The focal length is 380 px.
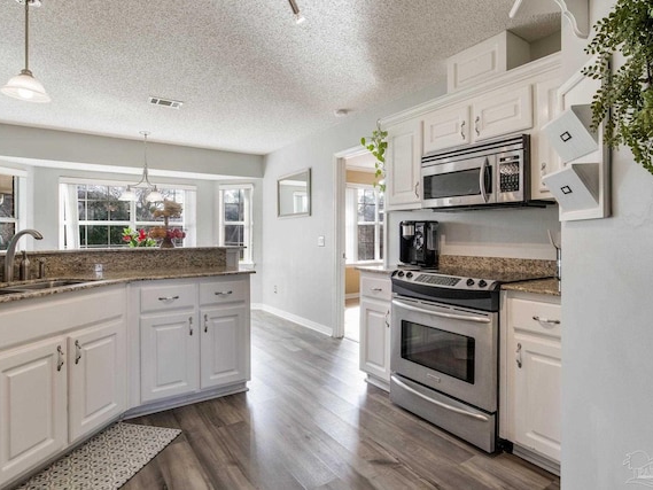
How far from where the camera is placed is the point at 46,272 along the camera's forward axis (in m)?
2.52

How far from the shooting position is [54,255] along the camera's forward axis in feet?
8.43

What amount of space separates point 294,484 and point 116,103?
376 centimetres

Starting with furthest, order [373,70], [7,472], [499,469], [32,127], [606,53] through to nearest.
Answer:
[32,127] → [373,70] → [499,469] → [7,472] → [606,53]

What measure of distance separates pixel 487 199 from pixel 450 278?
0.55 metres

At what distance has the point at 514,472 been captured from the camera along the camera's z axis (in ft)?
6.28

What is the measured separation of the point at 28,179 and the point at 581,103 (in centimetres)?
626

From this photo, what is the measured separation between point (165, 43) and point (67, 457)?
2598 millimetres

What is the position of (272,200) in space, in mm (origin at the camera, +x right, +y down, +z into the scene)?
(-832, -690, 5834)

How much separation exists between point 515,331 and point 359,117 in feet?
9.26

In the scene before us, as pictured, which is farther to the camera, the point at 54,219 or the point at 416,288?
the point at 54,219

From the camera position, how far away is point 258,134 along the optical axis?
493 centimetres

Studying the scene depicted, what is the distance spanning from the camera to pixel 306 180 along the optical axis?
493 cm

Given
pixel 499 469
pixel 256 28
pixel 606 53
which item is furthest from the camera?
pixel 256 28

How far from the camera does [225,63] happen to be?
2911 mm

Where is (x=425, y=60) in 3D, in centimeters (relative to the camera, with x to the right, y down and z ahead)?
(74, -138, 285)

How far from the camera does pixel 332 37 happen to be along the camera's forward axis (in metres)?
2.51

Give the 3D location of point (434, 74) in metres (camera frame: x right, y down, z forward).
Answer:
(0.87, -1.38, 3.08)

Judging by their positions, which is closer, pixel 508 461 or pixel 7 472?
pixel 7 472

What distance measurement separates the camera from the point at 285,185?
5.50 metres

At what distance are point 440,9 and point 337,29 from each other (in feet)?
2.03

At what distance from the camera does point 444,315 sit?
2.29 meters

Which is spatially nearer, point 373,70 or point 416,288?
point 416,288
